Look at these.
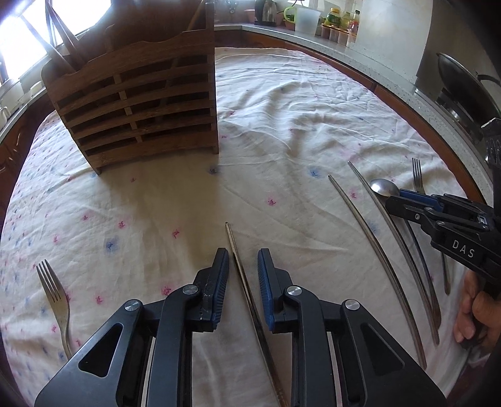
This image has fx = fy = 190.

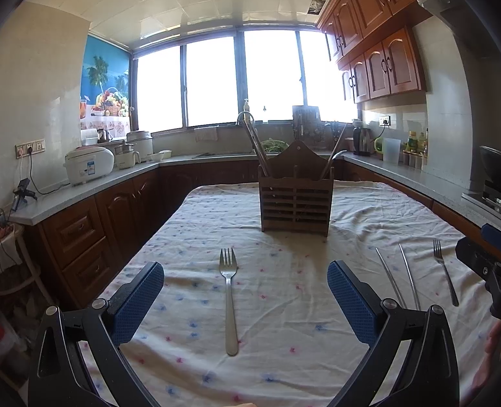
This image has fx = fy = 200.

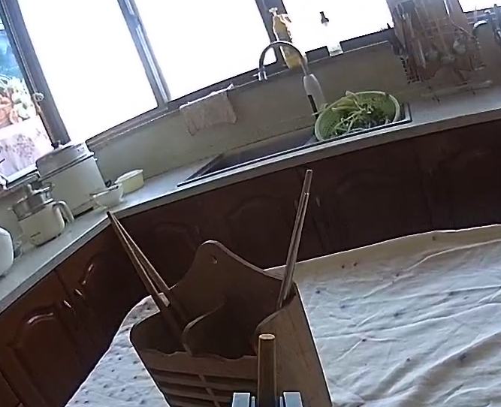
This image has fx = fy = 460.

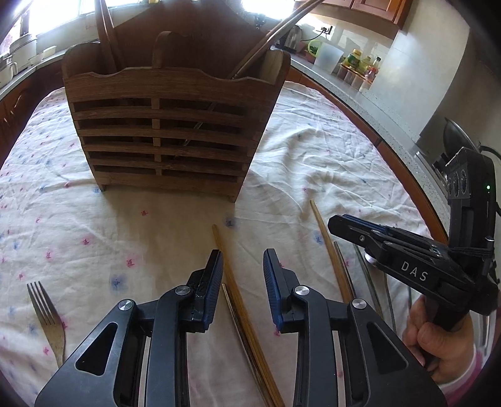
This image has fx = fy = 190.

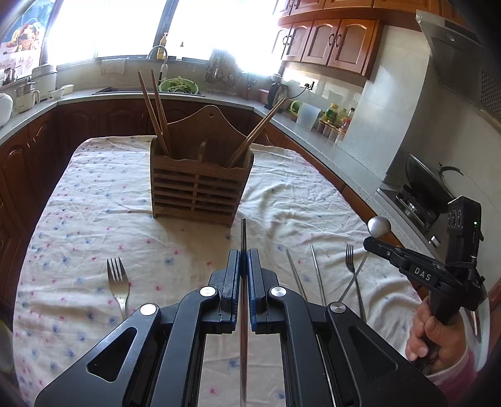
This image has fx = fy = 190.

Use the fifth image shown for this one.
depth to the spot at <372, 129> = 76.9 cm
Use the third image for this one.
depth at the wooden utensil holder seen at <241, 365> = 33.8 cm
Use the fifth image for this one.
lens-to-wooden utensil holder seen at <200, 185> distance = 28.5 cm
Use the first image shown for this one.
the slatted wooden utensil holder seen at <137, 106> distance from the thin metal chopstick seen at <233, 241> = 13.1 cm
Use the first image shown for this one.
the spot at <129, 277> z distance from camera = 11.4 cm
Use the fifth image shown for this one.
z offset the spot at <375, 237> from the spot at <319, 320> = 14.4 cm
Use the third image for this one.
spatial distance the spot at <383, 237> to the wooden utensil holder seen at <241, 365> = 113.8 cm
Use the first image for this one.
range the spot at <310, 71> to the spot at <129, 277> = 49.3 cm
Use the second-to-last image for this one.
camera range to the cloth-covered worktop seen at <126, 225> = 14.3 cm
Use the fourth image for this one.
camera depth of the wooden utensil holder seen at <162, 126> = 11.5 cm
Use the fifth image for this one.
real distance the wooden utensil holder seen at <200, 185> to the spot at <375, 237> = 25.6 cm
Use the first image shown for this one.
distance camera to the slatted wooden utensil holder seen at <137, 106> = 12.5 cm
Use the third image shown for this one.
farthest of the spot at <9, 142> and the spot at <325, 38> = the spot at <9, 142>
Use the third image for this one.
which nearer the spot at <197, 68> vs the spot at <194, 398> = the spot at <194, 398>
